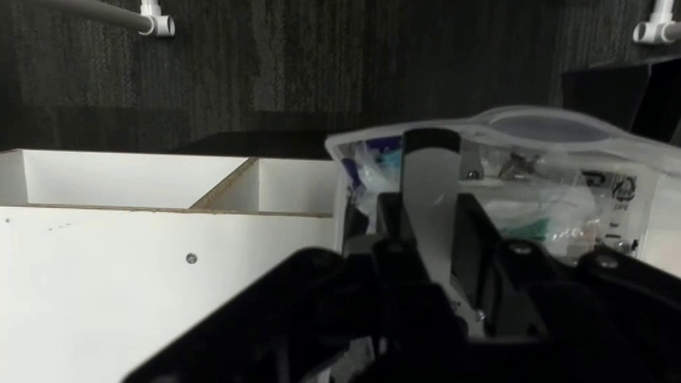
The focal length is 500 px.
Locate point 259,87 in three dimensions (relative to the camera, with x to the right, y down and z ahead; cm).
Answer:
(-17.9, -22.9, 111.0)

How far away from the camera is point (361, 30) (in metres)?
1.091

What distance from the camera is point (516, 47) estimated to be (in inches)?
43.57

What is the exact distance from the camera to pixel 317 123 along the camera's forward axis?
44.43 inches

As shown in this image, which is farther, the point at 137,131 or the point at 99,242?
the point at 137,131

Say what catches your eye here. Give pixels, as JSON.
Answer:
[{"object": "clear plastic bag", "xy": [551, 204]}]

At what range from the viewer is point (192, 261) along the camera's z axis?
0.351m

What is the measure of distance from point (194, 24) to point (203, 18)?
0.023m

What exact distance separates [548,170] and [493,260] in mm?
107

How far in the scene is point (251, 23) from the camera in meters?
1.083

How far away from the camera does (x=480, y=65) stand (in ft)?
3.647

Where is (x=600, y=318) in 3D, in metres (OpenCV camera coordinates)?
(0.048, 0.024, 0.093)

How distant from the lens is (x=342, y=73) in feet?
3.635

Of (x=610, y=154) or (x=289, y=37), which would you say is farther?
(x=289, y=37)

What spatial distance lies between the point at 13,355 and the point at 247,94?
823 millimetres

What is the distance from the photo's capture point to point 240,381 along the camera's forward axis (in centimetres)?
8.4

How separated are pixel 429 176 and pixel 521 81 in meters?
1.063
